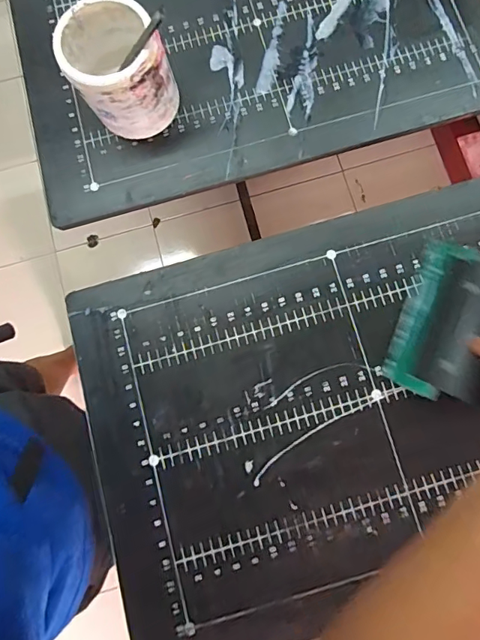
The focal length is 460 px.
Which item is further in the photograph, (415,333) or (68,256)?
(68,256)

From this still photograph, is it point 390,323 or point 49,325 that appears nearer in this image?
point 390,323

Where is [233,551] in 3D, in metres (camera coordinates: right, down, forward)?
(-0.006, 0.227, 0.545)

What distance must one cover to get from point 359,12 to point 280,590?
66.8 cm

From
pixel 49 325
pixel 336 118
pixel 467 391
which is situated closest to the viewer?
pixel 467 391

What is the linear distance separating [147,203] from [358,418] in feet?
1.12

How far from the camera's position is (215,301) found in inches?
21.20

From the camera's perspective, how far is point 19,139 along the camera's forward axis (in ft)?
4.90

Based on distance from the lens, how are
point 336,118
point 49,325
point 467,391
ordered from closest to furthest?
point 467,391, point 336,118, point 49,325

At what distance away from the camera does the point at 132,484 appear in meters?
0.54

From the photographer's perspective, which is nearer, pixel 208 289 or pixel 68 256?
pixel 208 289

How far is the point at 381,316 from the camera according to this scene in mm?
529

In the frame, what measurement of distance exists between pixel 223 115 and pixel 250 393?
0.33 meters

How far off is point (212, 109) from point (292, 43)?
13.7 cm

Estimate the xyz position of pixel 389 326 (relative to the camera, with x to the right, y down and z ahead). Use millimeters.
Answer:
(167, 1, 528)

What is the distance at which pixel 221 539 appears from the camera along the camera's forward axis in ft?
1.78

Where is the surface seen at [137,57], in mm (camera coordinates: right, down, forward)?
(-98, -248, 393)

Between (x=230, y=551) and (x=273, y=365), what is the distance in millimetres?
190

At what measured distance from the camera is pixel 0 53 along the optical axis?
161.3cm

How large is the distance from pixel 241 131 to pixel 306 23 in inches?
6.78

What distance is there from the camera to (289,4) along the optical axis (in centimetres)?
52.5

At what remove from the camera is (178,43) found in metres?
0.54

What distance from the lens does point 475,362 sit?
1.537 ft
